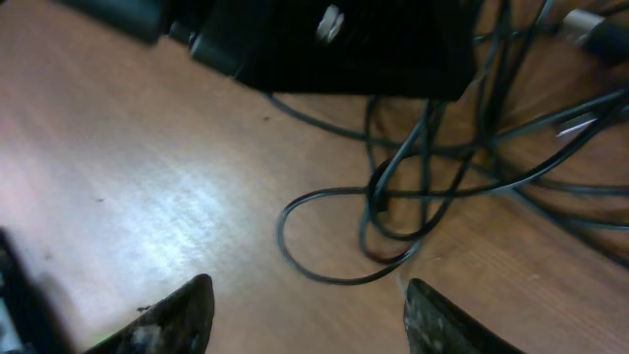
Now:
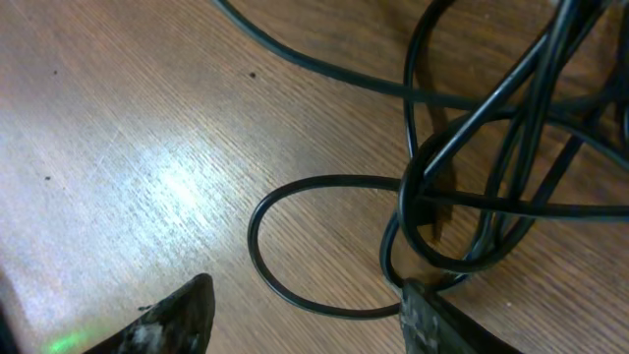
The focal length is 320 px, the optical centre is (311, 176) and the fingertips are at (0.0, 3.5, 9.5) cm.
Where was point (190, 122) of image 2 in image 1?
[220, 153]
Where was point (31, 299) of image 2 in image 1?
[85, 300]
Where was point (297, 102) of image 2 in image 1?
[299, 137]
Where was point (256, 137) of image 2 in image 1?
[270, 162]
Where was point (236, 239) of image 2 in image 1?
[259, 235]
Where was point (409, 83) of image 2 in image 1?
[369, 134]
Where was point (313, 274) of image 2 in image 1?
[313, 253]
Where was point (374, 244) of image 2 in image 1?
[353, 229]
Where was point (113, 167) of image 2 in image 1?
[158, 188]
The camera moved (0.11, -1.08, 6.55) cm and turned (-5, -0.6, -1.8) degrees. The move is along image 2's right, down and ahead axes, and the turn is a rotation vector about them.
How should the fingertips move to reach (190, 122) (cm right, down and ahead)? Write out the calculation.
Same point in image 1: (220, 153)
Lens distortion: small
Corrected for the turn = (220, 153) rotated by (5, 0.6, 1.8) degrees = (224, 122)
Parallax in x = 224 - 190 = 34 px
Pixels from centre = 224 - 311 = -87 px
Depth = (focal length × move right - pixels from centre × move ahead) / parallax = (320 × 0.11 - (-87) × 6.55) / 34 = (35.2 - (-569.85)) / 34 = 605.05 / 34 = 17.8 cm
Right of the camera = (x - centre x) × depth / focal length = (190 - 311) × 17.8 / 320 = -6.7 cm
Down from the camera = (y - centre y) × depth / focal length = (122 - 176) × 17.8 / 320 = -3.0 cm
Offset = (right, down, depth) - fingertips = (-6.7, -3.0, 17.8) - (0.0, 3.5, 9.5) = (-6.7, -6.5, 8.3) cm
Between the fingers? no
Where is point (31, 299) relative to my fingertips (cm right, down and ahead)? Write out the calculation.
Same point in image 1: (85, 300)
Lens distortion: small
Corrected for the turn = (85, 300) rotated by (5, 0.6, 1.8) degrees = (93, 261)
Parallax in x = 93 - 31 = 62 px
Pixels from centre = 93 - 311 = -218 px
Depth = (focal length × move right - pixels from centre × move ahead) / parallax = (320 × 0.11 - (-218) × 6.55) / 62 = (35.2 - (-1427.9)) / 62 = 1463.1 / 62 = 23.6 cm
Right of the camera ≈ -20.9 cm
Down from the camera ≈ 9.2 cm
Offset = (right, down, depth) - fingertips = (-20.9, 9.2, 23.6) - (0.0, 3.5, 9.5) = (-20.9, 5.7, 14.1) cm
Between the fingers? no
